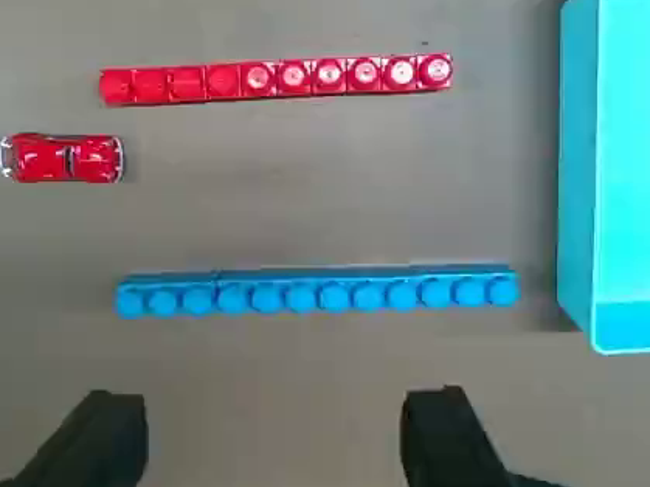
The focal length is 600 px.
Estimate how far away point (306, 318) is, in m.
0.61
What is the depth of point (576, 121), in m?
0.55
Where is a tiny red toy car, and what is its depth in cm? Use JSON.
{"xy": [64, 160], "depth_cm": 54.9}
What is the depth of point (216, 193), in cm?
58.8
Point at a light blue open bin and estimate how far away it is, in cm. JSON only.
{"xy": [582, 162], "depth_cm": 54.1}
